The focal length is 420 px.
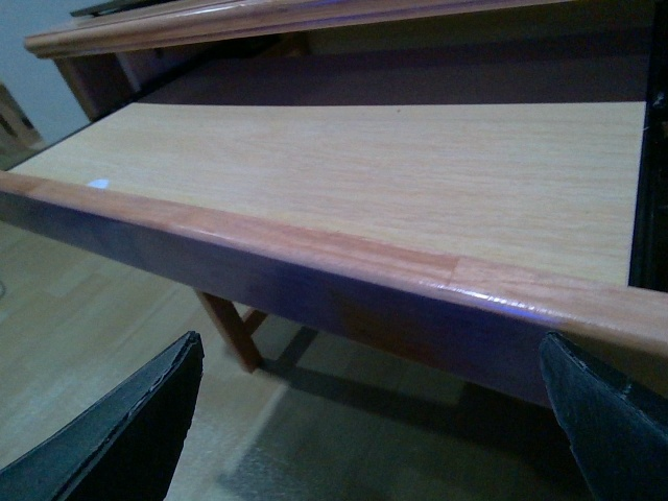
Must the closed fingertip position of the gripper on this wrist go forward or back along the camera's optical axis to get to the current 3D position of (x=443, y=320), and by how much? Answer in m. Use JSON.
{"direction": "forward", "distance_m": 0.034}

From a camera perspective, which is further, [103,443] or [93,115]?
[93,115]

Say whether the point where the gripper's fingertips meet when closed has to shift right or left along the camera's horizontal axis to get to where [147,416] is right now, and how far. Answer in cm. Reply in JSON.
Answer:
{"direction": "left", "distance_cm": 4.2}

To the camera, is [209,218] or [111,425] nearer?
[111,425]

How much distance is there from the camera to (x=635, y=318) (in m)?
0.108

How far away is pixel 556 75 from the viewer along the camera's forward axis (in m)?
0.279

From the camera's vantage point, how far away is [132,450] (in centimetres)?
7.1

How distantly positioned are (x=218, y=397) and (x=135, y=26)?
2.584ft

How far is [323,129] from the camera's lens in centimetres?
29.4

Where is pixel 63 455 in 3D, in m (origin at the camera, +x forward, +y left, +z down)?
(0.062, 0.041, 0.030)

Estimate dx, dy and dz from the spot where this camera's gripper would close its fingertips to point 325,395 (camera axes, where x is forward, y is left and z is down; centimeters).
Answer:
(79.8, 2.8, 27.9)

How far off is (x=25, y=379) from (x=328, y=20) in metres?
1.309

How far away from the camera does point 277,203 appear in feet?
0.762

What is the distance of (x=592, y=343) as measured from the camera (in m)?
0.110

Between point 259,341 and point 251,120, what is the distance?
2.548 ft

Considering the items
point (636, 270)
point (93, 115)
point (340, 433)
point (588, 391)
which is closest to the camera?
point (588, 391)

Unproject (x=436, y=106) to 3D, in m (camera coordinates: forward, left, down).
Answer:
(0.281, -0.069, -0.101)

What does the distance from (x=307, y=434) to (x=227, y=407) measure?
0.202 meters

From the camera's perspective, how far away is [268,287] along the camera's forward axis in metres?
0.180

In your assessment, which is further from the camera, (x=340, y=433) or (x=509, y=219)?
(x=340, y=433)

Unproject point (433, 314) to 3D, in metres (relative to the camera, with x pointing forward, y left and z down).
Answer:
(0.135, -0.032, 0.019)

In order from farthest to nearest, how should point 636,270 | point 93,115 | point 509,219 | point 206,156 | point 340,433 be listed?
point 340,433, point 93,115, point 206,156, point 509,219, point 636,270

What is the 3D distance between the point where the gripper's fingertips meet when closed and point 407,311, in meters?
0.044

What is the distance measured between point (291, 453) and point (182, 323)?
53.9cm

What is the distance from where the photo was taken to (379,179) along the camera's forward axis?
0.229 metres

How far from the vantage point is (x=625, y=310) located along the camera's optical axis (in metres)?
0.110

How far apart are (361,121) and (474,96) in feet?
0.255
